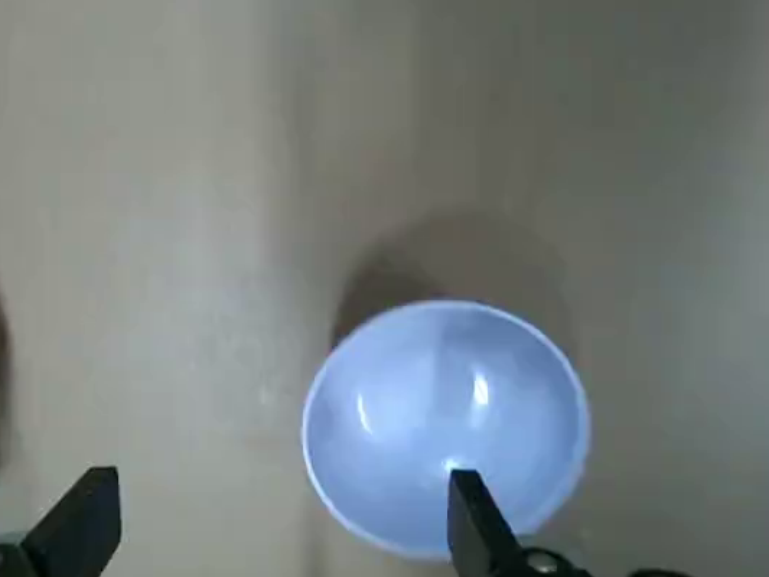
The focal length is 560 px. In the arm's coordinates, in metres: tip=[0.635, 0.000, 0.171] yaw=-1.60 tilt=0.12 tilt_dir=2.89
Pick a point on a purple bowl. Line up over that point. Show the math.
Purple bowl: at (445, 426)
Going straight down, the gripper lands at: (314, 321)
Offset right in the picture ≈ 0.071 m
Offset up in the picture ≈ -0.054 m
Picture right, in the arm's axes = (cos(yaw), sin(yaw)) = (cos(-1.60), sin(-1.60)) = (-0.029, -1.000)
Picture up, in the arm's axes = (-sin(yaw), cos(yaw)) = (1.000, -0.029)
Move = offset right × picture right + offset up × picture up = 0.071 × (-0.029, -1.000) + (-0.054) × (1.000, -0.029) = (-0.056, -0.069) m
Target = tip + move = (0.635, 0.000) + (-0.056, -0.069) = (0.579, -0.069) m
Length of the move = √((-0.056)² + (-0.069)²) = 0.089 m
Lined up already (within 0.02 m)? 0.089 ≥ 0.02, so no
